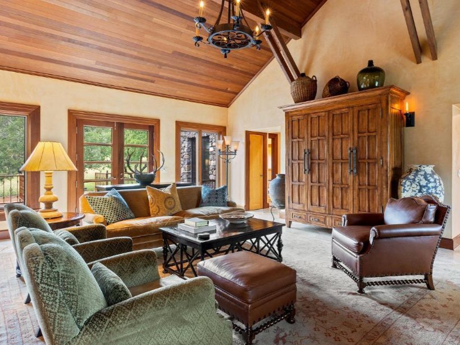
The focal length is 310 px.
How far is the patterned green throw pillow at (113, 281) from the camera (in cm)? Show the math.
Edge pixels: (98, 262), (118, 303)
Actual span ~ 21.4 cm
Apparent span = sqrt((118 - 98)**2 + (303 - 262)**2) = 46 px
Depth = focal length * actual span / apparent span = 310 * 21.4 / 46 = 144.2 cm
